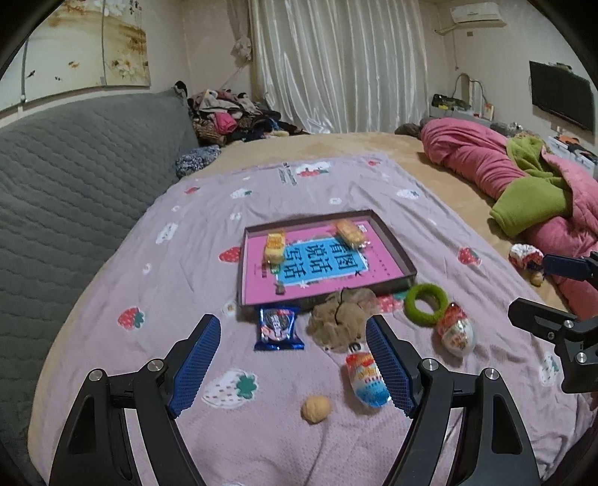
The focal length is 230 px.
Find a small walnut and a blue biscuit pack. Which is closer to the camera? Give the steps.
Small walnut: pixel (316, 409), depth ≈ 22.0 cm
Blue biscuit pack: pixel (279, 329), depth ≈ 32.2 cm
Comparison: 22.0 < 32.2
Closer: small walnut
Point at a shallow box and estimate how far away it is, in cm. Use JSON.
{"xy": [406, 267], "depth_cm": 39.6}
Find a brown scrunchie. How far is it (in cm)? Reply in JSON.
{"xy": [342, 322], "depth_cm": 29.7}
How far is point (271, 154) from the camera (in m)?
1.159
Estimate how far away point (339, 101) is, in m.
2.166
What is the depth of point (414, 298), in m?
0.334
